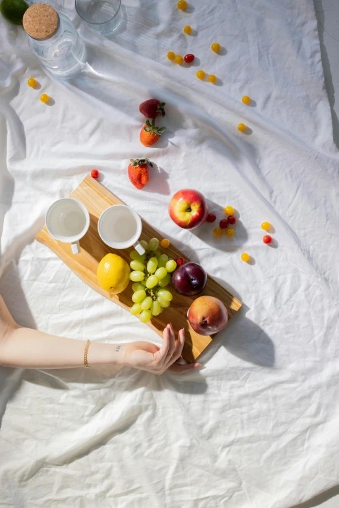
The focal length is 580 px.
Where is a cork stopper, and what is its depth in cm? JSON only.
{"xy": [40, 21], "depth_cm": 101.6}
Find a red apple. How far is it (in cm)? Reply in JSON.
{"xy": [188, 209], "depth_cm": 104.8}
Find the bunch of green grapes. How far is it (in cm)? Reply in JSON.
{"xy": [150, 281], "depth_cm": 100.3}
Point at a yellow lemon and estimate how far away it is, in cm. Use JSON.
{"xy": [113, 274], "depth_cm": 98.5}
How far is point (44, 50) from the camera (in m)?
1.103
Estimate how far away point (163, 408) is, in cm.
108.1
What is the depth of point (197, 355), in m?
1.054
